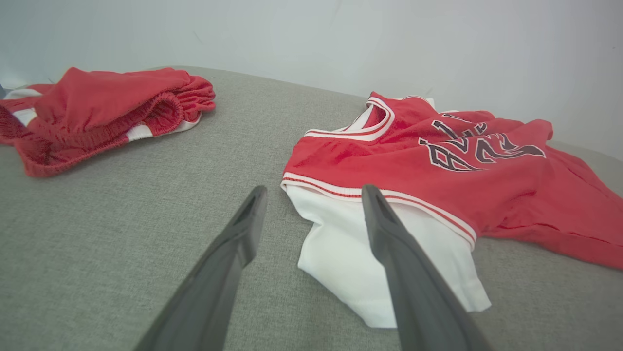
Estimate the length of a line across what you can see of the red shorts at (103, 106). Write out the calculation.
Physical size ≈ 6.6 cm
Opposite edges: (91, 71), (117, 146)
Apparent size = √((117 − 91)² + (146 − 71)²) = 79 px
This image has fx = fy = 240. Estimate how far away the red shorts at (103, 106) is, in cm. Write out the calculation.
Distance = focal length × physical size ÷ apparent size = 240 × 6.6 ÷ 79 = 20.1 cm
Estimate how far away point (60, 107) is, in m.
0.172
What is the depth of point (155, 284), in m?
0.150
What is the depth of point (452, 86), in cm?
59.0
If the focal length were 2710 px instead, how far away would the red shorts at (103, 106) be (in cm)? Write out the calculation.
Distance = focal length × physical size ÷ apparent size = 2710 × 6.6 ÷ 79 = 226.4 cm
